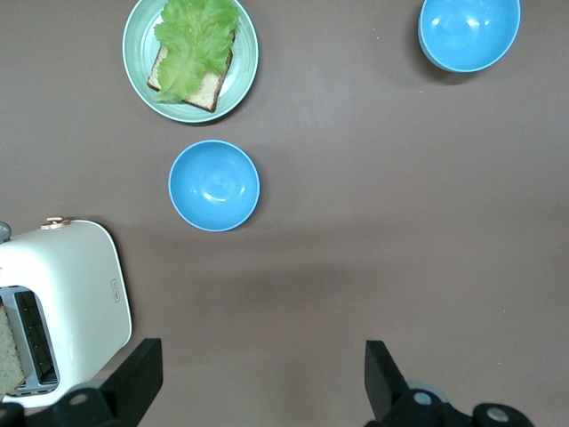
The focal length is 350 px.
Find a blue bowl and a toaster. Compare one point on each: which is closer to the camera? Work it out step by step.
Blue bowl: at (214, 186), depth ~ 55.0 cm
Toaster: at (62, 282), depth ~ 43.4 cm
Comparison: 43.4 < 55.0
Closer: toaster
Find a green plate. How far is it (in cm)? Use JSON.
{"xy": [140, 46], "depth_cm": 51.5}
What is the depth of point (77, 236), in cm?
50.4
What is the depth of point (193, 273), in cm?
58.8
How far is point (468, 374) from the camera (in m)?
0.613
